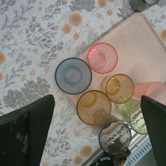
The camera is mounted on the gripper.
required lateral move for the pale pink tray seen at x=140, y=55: right
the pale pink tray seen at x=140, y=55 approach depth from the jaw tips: 12 in
